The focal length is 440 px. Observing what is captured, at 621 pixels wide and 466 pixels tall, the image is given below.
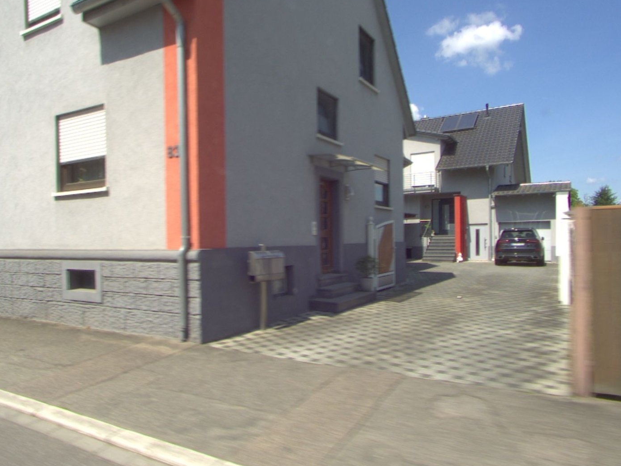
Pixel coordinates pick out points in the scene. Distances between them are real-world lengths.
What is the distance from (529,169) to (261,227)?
32.8 meters

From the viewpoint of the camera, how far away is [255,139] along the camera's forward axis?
7131 millimetres

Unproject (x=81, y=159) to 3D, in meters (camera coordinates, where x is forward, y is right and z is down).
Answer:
(7.04, -3.83, -1.18)

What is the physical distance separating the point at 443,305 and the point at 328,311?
8.46 feet

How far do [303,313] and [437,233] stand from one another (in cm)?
2178

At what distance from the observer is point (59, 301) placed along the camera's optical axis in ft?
23.7

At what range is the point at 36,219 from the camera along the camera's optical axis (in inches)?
297

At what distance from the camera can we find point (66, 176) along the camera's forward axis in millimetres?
7336

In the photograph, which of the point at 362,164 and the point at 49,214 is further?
the point at 362,164

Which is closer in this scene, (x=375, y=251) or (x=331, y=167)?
(x=331, y=167)

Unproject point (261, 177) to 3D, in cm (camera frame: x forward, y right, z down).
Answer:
(724, -82, -88)

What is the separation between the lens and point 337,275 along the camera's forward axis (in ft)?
31.4

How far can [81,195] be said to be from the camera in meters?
7.00

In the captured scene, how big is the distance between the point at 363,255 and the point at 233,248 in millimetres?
4918

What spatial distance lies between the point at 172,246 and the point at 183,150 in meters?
1.32

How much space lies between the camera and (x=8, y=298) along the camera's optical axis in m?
7.87

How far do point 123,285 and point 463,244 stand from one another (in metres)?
22.6

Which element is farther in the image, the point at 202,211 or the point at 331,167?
the point at 331,167

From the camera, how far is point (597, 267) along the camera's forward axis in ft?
13.6

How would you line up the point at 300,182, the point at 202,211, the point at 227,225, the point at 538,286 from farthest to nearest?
the point at 538,286 > the point at 300,182 > the point at 227,225 > the point at 202,211

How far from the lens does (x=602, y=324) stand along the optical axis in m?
4.11

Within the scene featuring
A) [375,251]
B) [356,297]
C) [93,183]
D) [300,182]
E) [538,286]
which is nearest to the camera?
[93,183]

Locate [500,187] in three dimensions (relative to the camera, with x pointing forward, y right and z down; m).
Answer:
(27.25, 11.05, -2.55)
